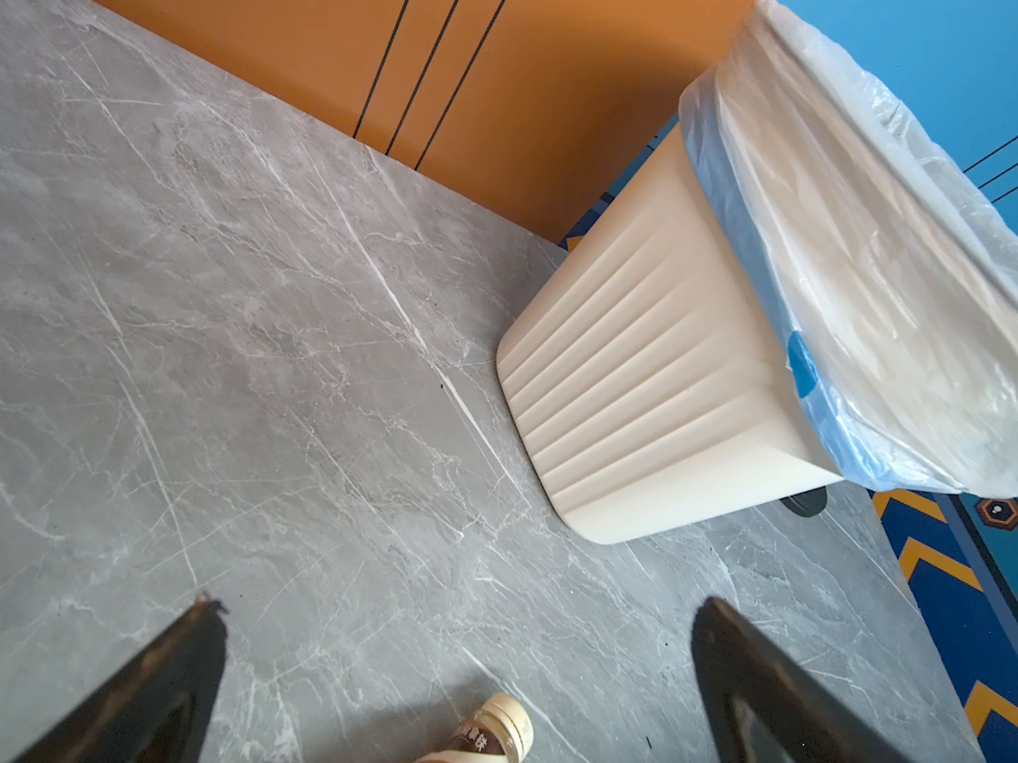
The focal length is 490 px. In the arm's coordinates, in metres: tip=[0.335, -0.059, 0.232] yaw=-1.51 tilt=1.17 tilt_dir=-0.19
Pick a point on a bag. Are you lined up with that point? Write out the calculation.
Bag: pixel (967, 384)
Where the gripper would land if lowered vertically: (241, 700)
Error right in the image ≈ 0.191 m
Error up in the image ≈ 0.082 m
Image right, in the arm's axes = (cos(yaw), sin(yaw)) = (cos(-1.51), sin(-1.51)) = (0.061, -0.998)
Image up, in the arm's axes = (-sin(yaw), cos(yaw)) = (0.998, 0.061)
Move = error right · image right + error up · image up = 0.191 · (0.061, -0.998) + 0.082 · (0.998, 0.061) = (0.093, -0.186) m
New position = tip + move = (0.335, -0.059) + (0.093, -0.186) = (0.428, -0.245) m
Distance to move = √(0.093² + (-0.186)²) = 0.208 m
Lined up (within 0.02 m)? 0.208 ≥ 0.02, so no
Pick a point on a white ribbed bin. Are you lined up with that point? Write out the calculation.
White ribbed bin: pixel (649, 390)
Where the gripper would land if lowered vertically: (241, 700)
Error right in the image ≈ 0.181 m
Error up in the image ≈ 0.146 m
Image right, in the arm's axes = (cos(yaw), sin(yaw)) = (cos(-1.51), sin(-1.51)) = (0.061, -0.998)
Image up, in the arm's axes = (-sin(yaw), cos(yaw)) = (0.998, 0.061)
Move = error right · image right + error up · image up = 0.181 · (0.061, -0.998) + 0.146 · (0.998, 0.061) = (0.157, -0.172) m
New position = tip + move = (0.335, -0.059) + (0.157, -0.172) = (0.492, -0.231) m
Distance to move = √(0.157² + (-0.172)²) = 0.233 m
Lined up (within 0.02 m)? 0.233 ≥ 0.02, so no
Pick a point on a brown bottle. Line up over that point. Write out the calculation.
Brown bottle: pixel (480, 758)
Where the gripper would land if lowered vertically: (241, 700)
Error right in the image ≈ 0.118 m
Error up in the image ≈ -0.024 m
Image right, in the arm's axes = (cos(yaw), sin(yaw)) = (cos(-1.51), sin(-1.51)) = (0.061, -0.998)
Image up, in the arm's axes = (-sin(yaw), cos(yaw)) = (0.998, 0.061)
Move = error right · image right + error up · image up = 0.118 · (0.061, -0.998) + (-0.024) · (0.998, 0.061) = (-0.017, -0.119) m
New position = tip + move = (0.335, -0.059) + (-0.017, -0.119) = (0.318, -0.178) m
Distance to move = √((-0.017)² + (-0.119)²) = 0.120 m
Already lined up (within 0.02 m)? 0.120 ≥ 0.02, so no
